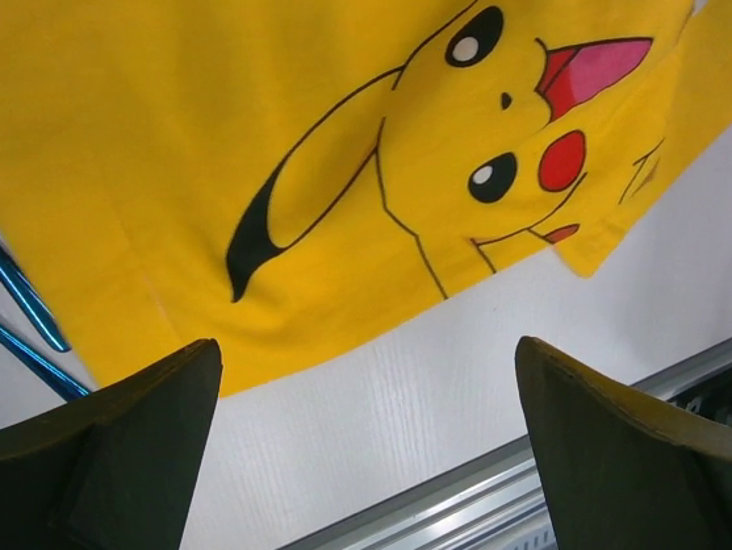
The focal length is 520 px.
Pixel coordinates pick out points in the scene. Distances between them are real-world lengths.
(1) how far between pixel (172, 328) and pixel (408, 184)
No need to be exact.
Solution: 13 centimeters.
(2) Estimate the true distance between pixel (8, 313) and pixel (500, 401). No need to be exact.
Solution: 30 centimeters.
(3) Tell me the distance between the camera and pixel (179, 78). No need to be exact.
Solution: 20 centimeters.
(4) i need the depth for pixel (8, 313)
No need to be exact.
Solution: 21 centimeters.
(5) I'd like the distance from the camera to pixel (500, 401). No need to be exact.
Solution: 36 centimeters.
(6) Compared with pixel (408, 184), is pixel (454, 426) closer to the camera?
Solution: No.
